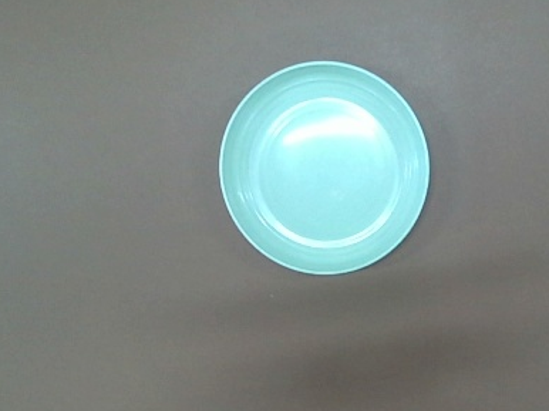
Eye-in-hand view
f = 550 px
I'm curious how wide the green plate seen at <324, 167> is. Answer in centimeters. Number only.
19.9
What's the z-distance of the green plate seen at <324, 167> from the camera, in centimeters? Number only.
53.5
